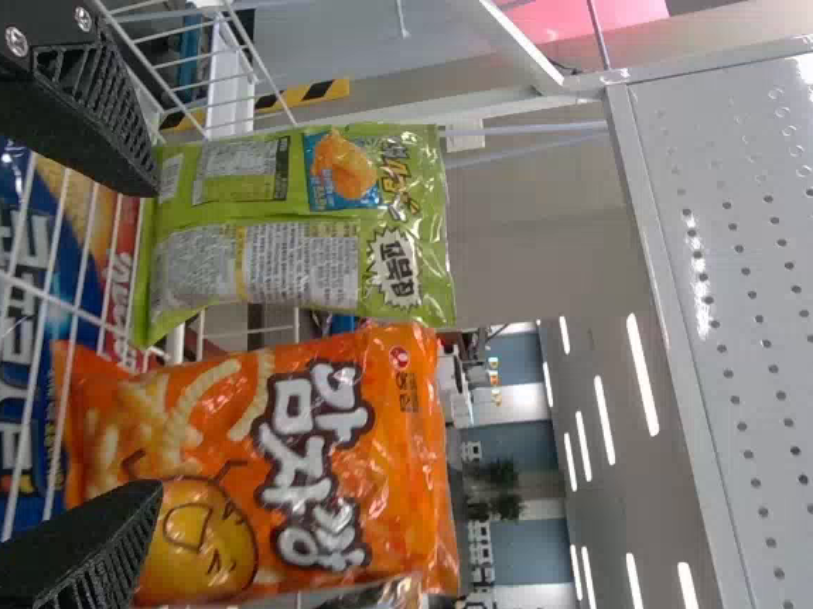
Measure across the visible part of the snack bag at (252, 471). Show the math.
True span ≈ 21.5 cm
Opposite edges: (67, 486), (445, 457)
Apparent span = √((445 − 67)² + (486 − 457)²) = 379 px
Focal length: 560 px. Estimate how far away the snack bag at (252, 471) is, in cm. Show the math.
Depth = focal length × true span ÷ apparent span = 560 × 21.5 ÷ 379 = 31.8 cm
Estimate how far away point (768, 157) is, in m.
0.366
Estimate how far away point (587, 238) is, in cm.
164.1
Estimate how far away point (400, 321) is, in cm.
36.2
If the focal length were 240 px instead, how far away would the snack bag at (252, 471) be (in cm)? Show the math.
Depth = focal length × true span ÷ apparent span = 240 × 21.5 ÷ 379 = 13.6 cm
